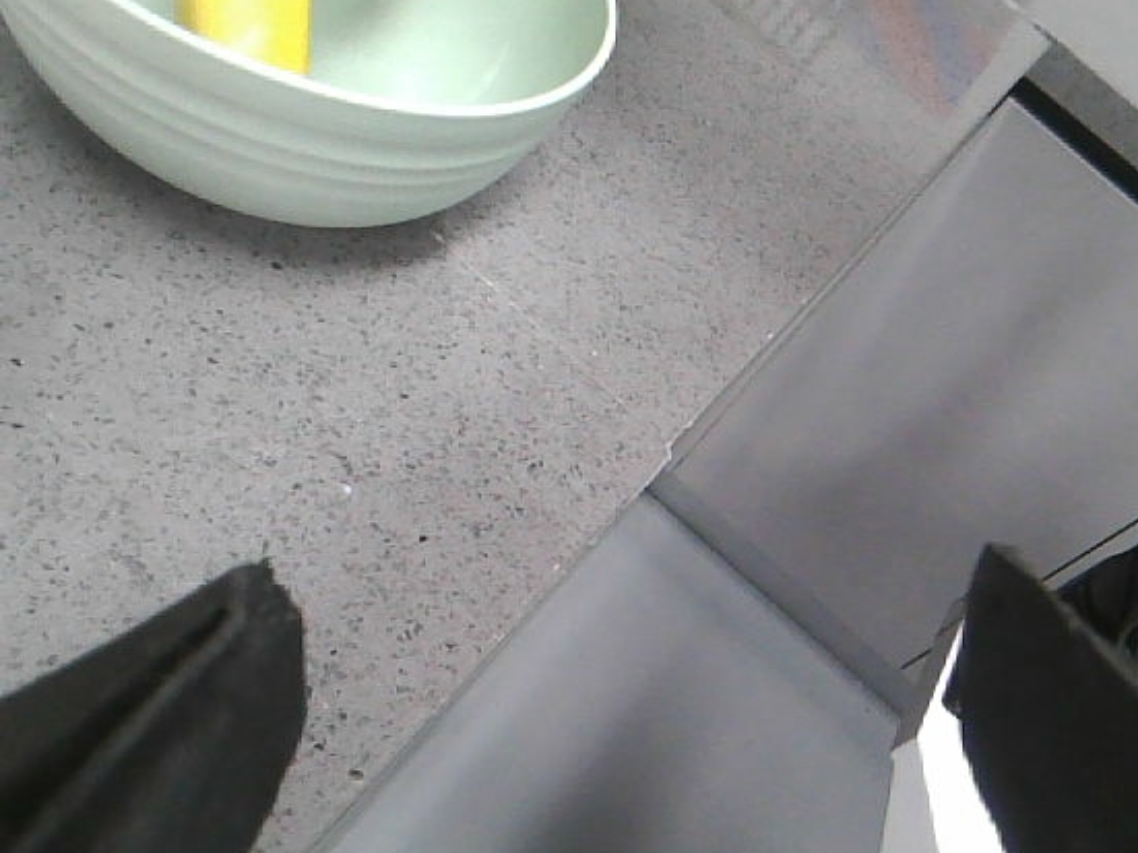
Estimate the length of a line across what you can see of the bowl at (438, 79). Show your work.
Actual size ≈ 14.0 cm
Edge pixels: (62, 101), (573, 101)
Apparent size = 573 - 62 = 511 px
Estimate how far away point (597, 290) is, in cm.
40.7
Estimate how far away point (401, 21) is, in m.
0.399
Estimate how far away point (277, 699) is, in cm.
9.6
